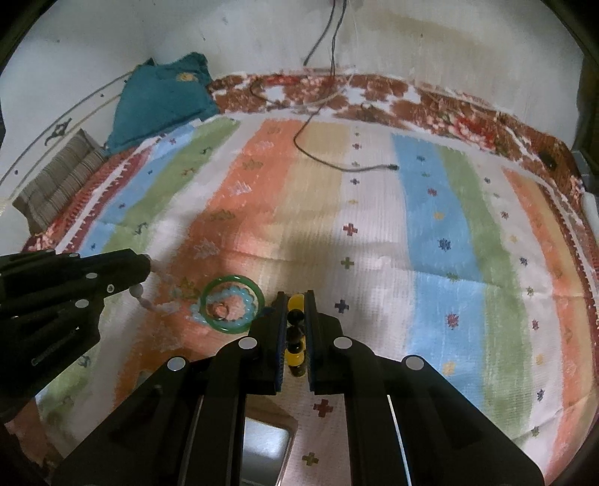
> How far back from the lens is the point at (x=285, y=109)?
22.6 inches
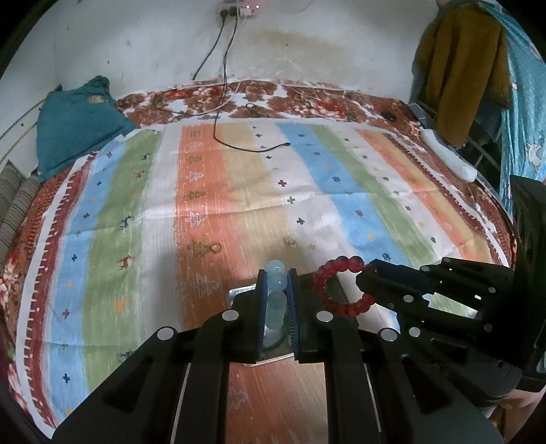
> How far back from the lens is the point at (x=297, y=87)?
33.8 inches
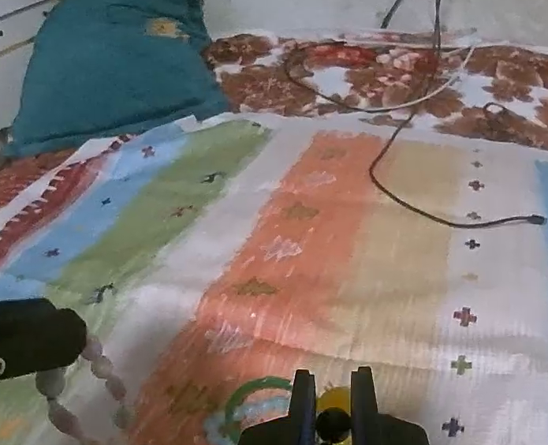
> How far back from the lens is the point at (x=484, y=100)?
29.7 inches
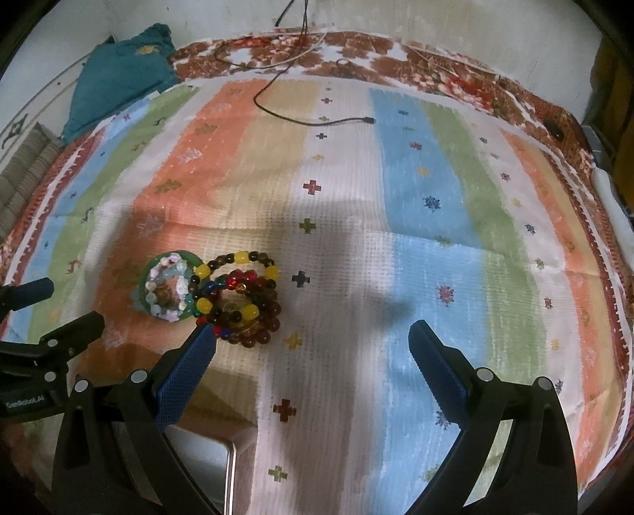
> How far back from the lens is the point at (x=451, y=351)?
3.1 inches
